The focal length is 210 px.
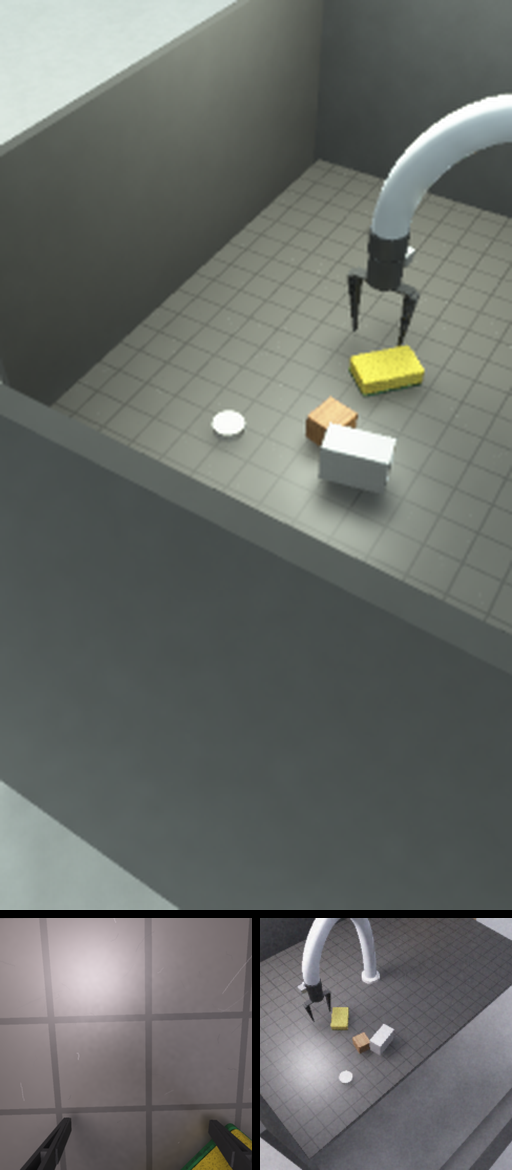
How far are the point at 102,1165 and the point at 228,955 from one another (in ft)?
0.514

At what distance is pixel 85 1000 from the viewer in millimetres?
124

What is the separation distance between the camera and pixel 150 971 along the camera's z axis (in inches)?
4.83

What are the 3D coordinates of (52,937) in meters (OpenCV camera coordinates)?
(-0.042, -0.061, 0.118)

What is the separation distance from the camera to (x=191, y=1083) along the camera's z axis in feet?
0.444

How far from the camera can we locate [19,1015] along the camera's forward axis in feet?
0.409

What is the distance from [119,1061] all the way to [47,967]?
0.071 m

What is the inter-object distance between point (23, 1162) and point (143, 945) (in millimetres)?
162

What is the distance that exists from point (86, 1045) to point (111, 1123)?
55 millimetres

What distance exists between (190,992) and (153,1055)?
0.044 metres

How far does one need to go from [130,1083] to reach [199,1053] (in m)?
0.047

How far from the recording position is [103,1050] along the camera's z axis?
130 millimetres

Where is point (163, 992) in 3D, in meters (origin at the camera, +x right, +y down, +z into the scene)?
(0.022, -0.031, 0.125)

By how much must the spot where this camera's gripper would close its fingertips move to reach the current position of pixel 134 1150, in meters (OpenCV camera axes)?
(-0.003, 0.024, 0.017)

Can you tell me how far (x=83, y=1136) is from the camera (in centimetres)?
13.9

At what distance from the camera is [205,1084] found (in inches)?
5.34

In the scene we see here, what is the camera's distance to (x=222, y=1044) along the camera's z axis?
0.431 ft

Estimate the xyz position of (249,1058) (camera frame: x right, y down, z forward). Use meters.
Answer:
(0.078, 0.009, 0.134)

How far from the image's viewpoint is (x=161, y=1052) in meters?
0.131
